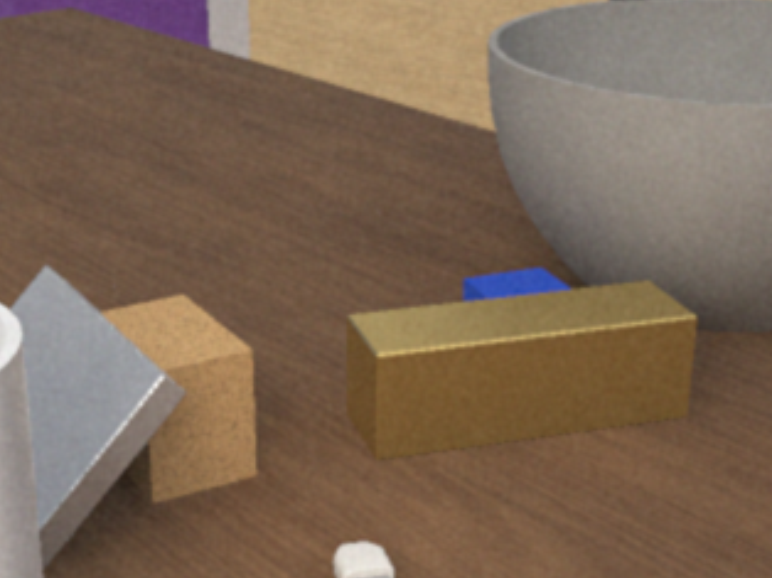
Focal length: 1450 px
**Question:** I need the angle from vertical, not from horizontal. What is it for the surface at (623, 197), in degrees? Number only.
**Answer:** 15

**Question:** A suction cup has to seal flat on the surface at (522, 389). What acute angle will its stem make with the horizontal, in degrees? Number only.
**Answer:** 0

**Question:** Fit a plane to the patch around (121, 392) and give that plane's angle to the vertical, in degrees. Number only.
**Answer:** 47

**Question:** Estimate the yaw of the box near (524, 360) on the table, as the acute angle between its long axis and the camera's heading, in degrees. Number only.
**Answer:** 73

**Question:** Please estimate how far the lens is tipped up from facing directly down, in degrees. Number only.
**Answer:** 68

